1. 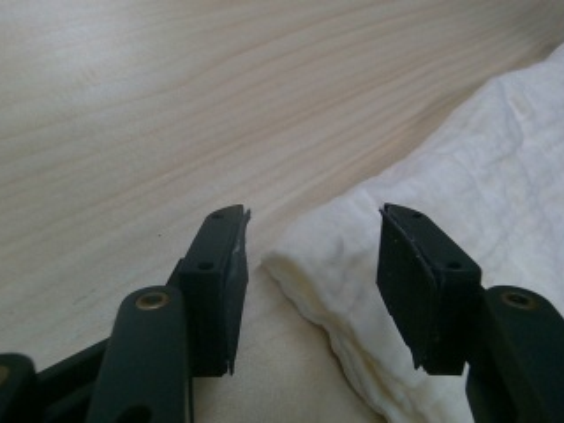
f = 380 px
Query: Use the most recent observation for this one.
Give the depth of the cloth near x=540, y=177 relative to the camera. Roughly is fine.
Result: About 0.17 m
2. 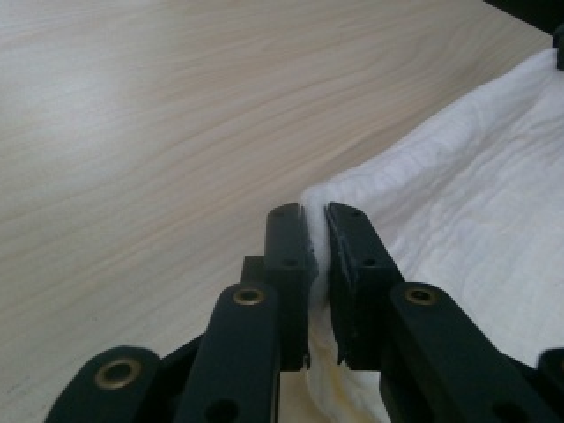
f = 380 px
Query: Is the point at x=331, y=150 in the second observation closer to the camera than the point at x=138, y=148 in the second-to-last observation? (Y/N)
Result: N
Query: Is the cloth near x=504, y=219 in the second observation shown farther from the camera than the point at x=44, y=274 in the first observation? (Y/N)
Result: Y
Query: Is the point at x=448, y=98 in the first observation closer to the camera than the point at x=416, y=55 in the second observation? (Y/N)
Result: Y
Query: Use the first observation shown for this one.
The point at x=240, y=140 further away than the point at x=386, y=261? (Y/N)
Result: Y
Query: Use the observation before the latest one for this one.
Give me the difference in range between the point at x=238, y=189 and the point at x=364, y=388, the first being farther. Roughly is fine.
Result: About 0.03 m
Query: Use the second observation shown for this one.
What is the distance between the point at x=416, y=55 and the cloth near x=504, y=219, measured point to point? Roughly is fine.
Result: About 0.19 m
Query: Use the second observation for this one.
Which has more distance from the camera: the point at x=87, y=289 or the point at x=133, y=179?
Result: The point at x=133, y=179
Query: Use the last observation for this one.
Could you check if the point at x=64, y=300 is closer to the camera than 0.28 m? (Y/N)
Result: Y
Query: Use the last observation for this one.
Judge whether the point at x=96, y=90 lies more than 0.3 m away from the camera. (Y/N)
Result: N
